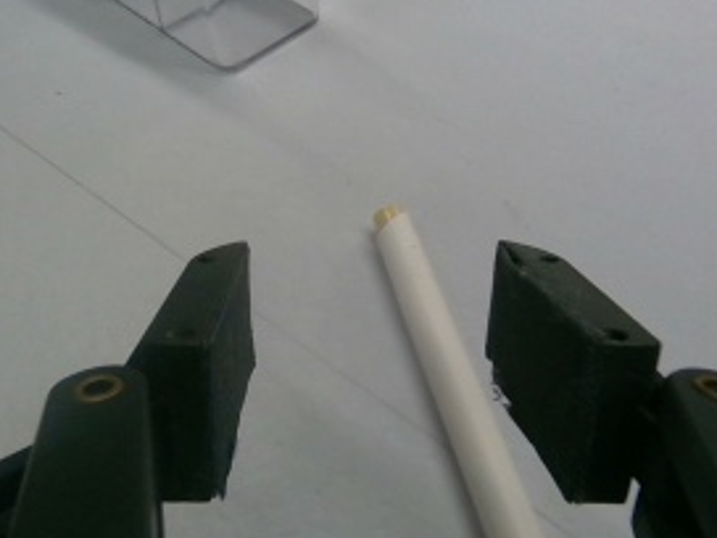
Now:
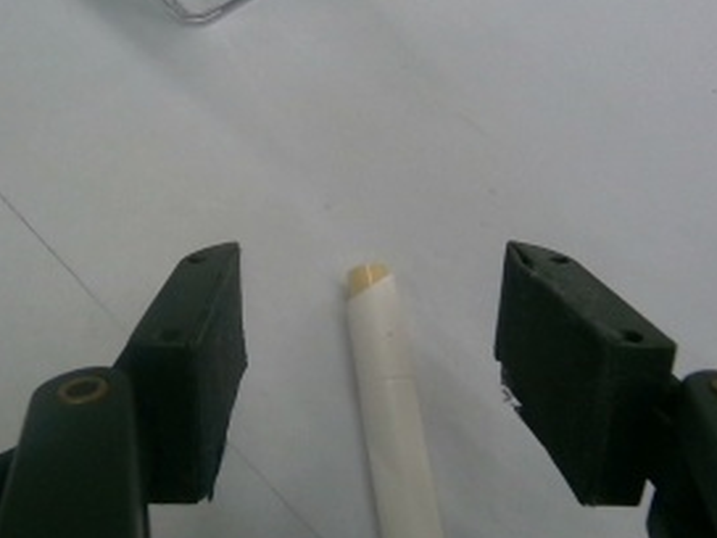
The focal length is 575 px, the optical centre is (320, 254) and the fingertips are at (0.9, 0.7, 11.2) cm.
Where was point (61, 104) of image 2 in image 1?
[133, 132]
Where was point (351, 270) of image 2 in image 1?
[375, 214]
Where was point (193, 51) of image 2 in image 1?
[229, 91]
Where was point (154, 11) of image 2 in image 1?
[195, 67]
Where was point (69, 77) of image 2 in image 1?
[137, 114]
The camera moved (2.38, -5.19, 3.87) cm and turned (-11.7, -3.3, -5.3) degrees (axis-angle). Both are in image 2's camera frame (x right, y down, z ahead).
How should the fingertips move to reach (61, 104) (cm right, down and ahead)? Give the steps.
Match in image 1: (133, 132)
Lens distortion: small
With the camera's turn undone = (133, 132) rotated by (11.7, 3.3, 5.3) degrees = (176, -11)
Disparity in x = 176 − 61 = 115 px
Pixels from centre = 176 − 320 = -144 px
Depth = (focal length × move right − pixels from centre × move ahead) / disparity = (575 × 2.38 − (-144) × 3.87) / 115 = (1368.5 − (-557.28)) / 115 = 1925.78 / 115 = 16.7 cm
Right of the camera = (x − centre x) × depth / focal length = (61 − 320) × 16.7 / 575 = -7.5 cm
Down from the camera = (y − centre y) × depth / focal length = (104 − 254) × 16.7 / 575 = -4.4 cm
From the fingertips = (right, down, depth) − fingertips = (-7.5, -4.4, 16.7) − (0.9, 0.7, 11.2) = (-8.4, -5.1, 5.5) cm
Between the fingers? no
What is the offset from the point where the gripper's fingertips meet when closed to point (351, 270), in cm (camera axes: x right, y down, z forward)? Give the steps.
Match in image 1: (375, 214)
Lens distortion: small
With the camera's turn undone = (375, 214) rotated by (11.7, 3.3, 5.3) degrees = (420, 99)
Disparity in y = 99 − 270 = -171 px
Pixels from centre = 99 − 254 = -155 px
Depth = (focal length × move down − pixels from centre × move ahead) / disparity = (575 × (-5.19) − (-155) × 3.87) / (-171) = (-2984.25 − (-599.85)) / (-171) = -2384.4 / (-171) = 13.9 cm
Right of the camera = (x − centre x) × depth / focal length = (351 − 320) × 13.9 / 575 = 0.7 cm
Down from the camera = (y − centre y) × depth / focal length = (270 − 254) × 13.9 / 575 = 0.4 cm
From the fingertips = (right, down, depth) − fingertips = (0.7, 0.4, 13.9) − (0.9, 0.7, 11.2) = (-0.2, -0.3, 2.7) cm
Between the fingers? no
